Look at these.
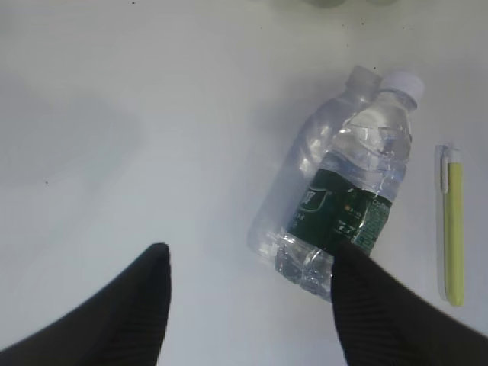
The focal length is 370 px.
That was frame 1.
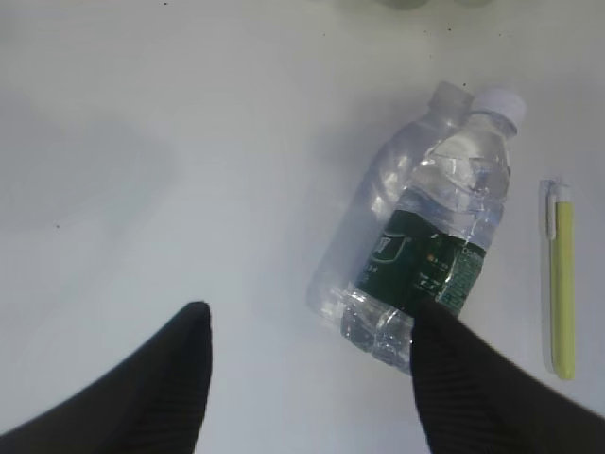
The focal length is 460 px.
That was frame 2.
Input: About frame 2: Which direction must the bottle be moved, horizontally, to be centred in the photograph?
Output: left
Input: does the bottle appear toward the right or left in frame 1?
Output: right
